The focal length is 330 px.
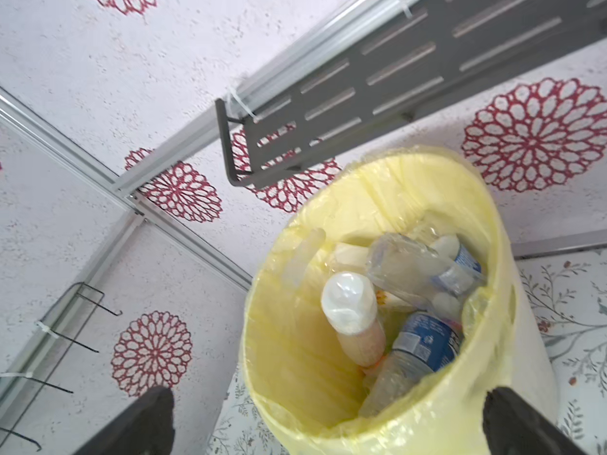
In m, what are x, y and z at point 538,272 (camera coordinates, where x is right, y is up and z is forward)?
(0.354, -0.063, 0.456)

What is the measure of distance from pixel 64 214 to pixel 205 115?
1.312 ft

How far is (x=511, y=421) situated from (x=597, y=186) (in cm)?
49.4

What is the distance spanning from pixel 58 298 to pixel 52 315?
3.4 centimetres

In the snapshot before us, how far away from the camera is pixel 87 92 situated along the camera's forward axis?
57.1cm

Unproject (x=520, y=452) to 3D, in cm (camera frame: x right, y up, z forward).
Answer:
(5.3, -5.1, 7.5)

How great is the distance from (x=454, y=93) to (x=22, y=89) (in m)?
0.727

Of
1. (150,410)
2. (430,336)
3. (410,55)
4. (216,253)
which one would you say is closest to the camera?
(150,410)

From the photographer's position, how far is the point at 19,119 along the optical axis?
0.648 metres

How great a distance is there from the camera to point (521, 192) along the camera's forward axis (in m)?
0.456

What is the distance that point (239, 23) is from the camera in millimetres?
393

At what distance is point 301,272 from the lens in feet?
1.374

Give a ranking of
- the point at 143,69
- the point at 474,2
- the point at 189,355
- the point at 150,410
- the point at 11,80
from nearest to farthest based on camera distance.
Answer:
the point at 150,410
the point at 474,2
the point at 143,69
the point at 11,80
the point at 189,355

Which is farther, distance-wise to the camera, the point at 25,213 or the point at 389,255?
the point at 25,213

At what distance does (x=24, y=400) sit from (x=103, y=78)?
0.510 metres

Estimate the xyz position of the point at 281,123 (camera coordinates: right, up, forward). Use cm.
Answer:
(-2.6, 12.5, 41.8)

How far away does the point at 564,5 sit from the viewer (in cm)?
21.6

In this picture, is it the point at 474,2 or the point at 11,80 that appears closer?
the point at 474,2

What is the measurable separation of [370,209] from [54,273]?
0.615 meters

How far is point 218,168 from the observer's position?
623 mm

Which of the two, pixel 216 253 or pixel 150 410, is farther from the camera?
pixel 216 253

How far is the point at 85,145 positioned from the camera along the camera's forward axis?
692 millimetres

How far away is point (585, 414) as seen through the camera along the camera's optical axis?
342 millimetres
